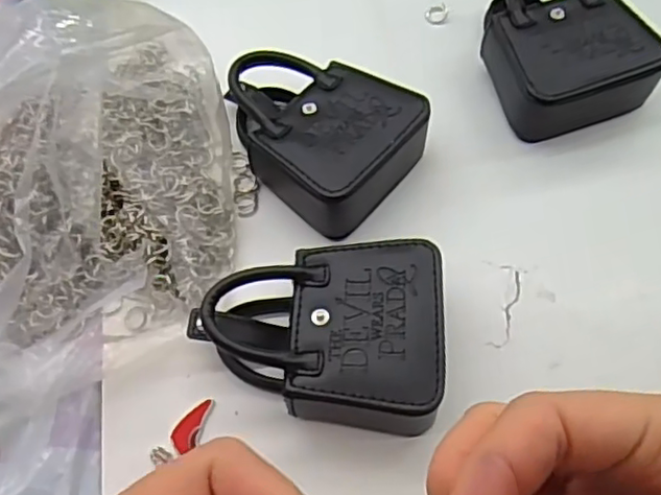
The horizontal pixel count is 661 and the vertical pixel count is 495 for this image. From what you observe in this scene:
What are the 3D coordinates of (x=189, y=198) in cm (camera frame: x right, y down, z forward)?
(-6.9, -2.4, 32.4)

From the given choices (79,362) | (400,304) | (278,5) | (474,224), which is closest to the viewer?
(400,304)

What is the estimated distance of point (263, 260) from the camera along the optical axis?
0.322 metres

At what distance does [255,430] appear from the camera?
282 mm

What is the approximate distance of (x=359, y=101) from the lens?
324 mm

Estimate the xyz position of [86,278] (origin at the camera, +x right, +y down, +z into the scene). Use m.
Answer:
(-0.117, 0.015, 0.311)

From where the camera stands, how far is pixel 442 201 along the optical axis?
1.103 ft

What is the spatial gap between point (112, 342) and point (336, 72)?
0.173 metres

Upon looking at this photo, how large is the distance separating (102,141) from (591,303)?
24.8 cm

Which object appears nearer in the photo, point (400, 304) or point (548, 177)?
point (400, 304)

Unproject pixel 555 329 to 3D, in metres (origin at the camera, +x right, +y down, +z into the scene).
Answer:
(0.101, 0.037, 0.300)

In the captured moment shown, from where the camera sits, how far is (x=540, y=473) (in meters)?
0.141

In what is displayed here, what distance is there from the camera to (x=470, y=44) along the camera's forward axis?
0.379 metres

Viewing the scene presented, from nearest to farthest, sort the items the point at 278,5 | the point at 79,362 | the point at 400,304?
the point at 400,304 → the point at 79,362 → the point at 278,5

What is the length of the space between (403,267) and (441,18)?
0.622ft

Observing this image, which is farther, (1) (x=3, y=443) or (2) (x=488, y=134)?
(2) (x=488, y=134)

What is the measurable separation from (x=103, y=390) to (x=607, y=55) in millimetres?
286

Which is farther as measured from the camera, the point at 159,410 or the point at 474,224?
the point at 474,224

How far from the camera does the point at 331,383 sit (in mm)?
256

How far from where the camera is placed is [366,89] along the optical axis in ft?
1.079

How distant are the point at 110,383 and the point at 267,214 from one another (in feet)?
0.367

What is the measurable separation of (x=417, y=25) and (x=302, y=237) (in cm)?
15.8

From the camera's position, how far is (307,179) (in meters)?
0.302
